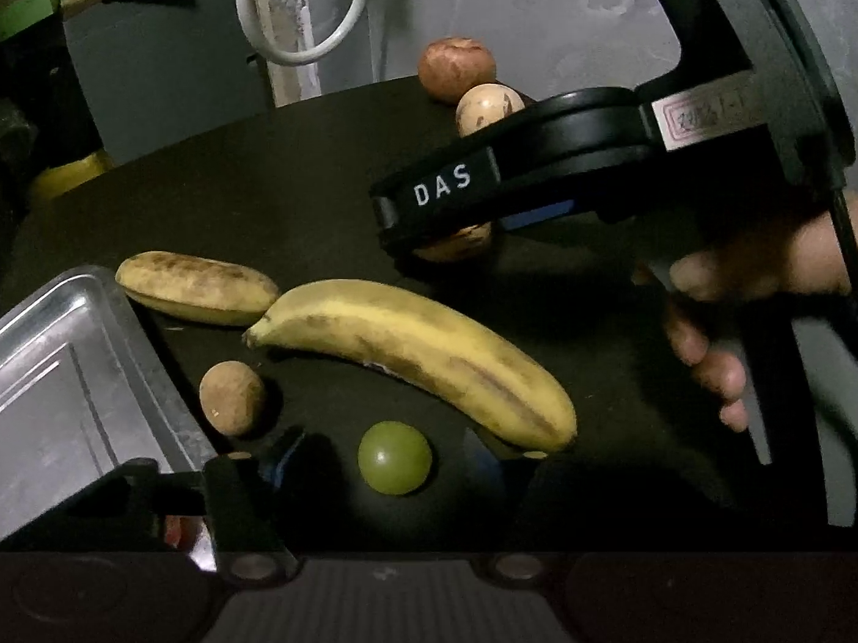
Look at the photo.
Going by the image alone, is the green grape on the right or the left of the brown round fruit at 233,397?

Right.

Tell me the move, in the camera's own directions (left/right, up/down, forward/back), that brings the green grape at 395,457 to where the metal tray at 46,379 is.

Left by 19.1 cm, up by 1.4 cm, forward by 4.9 cm.

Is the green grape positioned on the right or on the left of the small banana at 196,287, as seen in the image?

Right.

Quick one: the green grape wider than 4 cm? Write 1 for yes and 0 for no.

0

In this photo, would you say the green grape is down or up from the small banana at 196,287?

Down.

